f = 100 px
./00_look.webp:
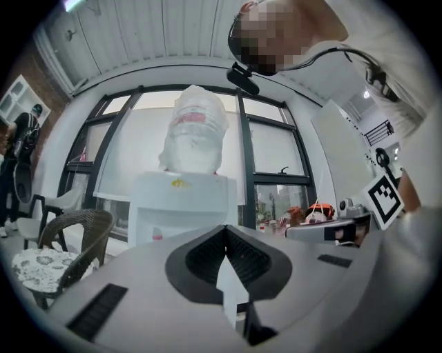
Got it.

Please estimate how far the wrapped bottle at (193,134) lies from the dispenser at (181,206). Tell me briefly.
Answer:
Just about 250mm.
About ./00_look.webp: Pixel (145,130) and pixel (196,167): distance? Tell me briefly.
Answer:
My estimate is 1169mm.
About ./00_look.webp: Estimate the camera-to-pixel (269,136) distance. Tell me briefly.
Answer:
Looks like 1231mm.
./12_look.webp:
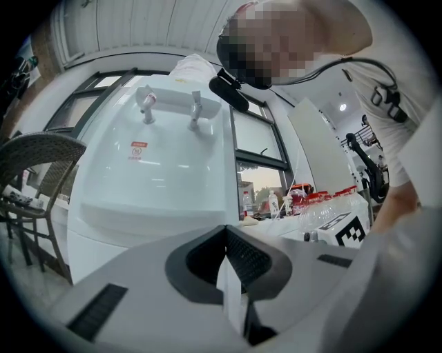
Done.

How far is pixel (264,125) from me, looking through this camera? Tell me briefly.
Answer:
About 1517mm.
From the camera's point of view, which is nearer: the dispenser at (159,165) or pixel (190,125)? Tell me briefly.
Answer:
The dispenser at (159,165) is the nearer one.
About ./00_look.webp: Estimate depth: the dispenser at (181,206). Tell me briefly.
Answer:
That's 243mm.
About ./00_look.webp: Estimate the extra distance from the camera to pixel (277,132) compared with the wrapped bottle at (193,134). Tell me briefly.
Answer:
Pixel (277,132) is 928mm farther back.
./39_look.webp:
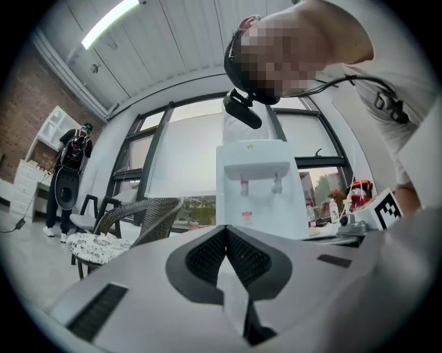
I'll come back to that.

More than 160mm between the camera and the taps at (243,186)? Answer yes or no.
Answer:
yes
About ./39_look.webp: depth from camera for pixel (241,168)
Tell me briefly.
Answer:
Looks like 358mm.
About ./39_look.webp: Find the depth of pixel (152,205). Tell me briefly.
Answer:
The camera is 578mm from pixel (152,205).
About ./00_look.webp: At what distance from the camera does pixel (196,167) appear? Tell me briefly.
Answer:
I'd say 349mm.
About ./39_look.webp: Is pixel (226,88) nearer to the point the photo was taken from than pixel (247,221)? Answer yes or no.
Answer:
no
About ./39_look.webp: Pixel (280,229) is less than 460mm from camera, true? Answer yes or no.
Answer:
yes
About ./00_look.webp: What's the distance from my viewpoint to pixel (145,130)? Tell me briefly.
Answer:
About 1005mm from the camera.
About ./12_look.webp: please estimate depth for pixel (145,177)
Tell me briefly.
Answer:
It's 159mm away.
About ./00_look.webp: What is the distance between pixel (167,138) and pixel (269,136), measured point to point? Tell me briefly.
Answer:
That's roughly 1246mm.
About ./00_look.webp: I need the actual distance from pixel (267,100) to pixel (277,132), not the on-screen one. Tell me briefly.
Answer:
approx 788mm
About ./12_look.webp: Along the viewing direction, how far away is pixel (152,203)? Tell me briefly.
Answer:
Approximately 150mm.
